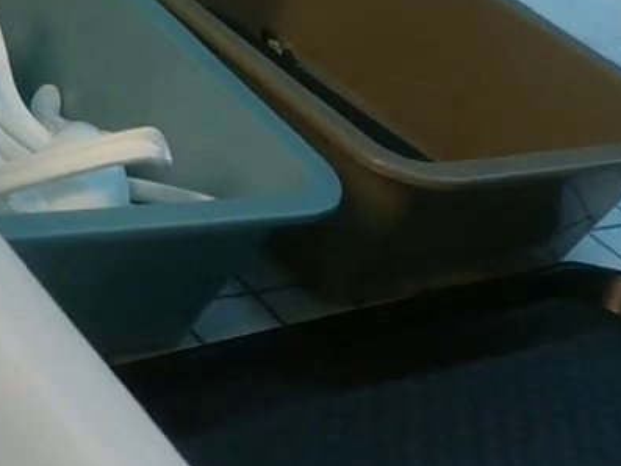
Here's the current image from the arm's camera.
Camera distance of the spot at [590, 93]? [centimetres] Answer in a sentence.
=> The distance between the lens and the spot at [590, 93] is 75.9 centimetres.
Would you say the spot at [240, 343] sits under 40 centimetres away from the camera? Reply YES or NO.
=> NO
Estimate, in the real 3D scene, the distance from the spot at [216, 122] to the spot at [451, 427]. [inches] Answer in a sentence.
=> A straight line from the spot at [216, 122] to the spot at [451, 427] would be 6.1 inches long.
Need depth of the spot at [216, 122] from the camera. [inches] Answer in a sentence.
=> Along the camera's viewing axis, the spot at [216, 122] is 22.9 inches out.
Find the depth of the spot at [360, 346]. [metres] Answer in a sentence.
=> From where the picture was taken, the spot at [360, 346] is about 0.608 metres away.
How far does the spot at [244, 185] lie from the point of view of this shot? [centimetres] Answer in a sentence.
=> The distance between the lens and the spot at [244, 185] is 56.9 centimetres.
